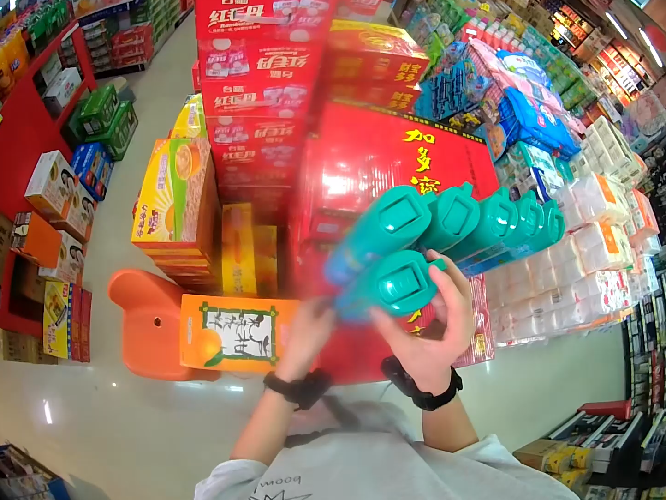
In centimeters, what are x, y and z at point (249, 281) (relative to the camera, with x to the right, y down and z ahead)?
(-27.5, 10.4, 90.3)

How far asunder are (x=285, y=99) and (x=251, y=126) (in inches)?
5.24

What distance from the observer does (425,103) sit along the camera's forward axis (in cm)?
186.6

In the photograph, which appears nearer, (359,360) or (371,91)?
(359,360)

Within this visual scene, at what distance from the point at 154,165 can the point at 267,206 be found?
511 mm

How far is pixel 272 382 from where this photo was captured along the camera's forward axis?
0.359 meters

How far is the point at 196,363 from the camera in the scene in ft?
2.198

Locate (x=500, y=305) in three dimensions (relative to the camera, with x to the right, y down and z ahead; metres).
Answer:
(0.819, 0.282, 1.205)

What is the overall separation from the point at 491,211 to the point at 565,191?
0.985 meters

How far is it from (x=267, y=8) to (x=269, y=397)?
2.108 ft

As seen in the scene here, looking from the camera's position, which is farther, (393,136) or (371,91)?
(371,91)

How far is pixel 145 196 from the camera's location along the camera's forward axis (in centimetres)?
66.5

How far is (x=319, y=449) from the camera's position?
0.305 meters

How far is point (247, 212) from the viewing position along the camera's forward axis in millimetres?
980

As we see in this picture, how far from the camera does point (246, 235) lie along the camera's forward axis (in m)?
0.959

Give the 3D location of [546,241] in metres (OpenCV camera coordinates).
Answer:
(0.326, -0.011, 0.346)

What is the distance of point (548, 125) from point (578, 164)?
0.314 meters

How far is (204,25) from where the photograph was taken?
1.230ft

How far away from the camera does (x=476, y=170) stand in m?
0.553

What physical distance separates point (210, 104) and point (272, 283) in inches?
29.22

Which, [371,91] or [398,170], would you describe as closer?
[398,170]
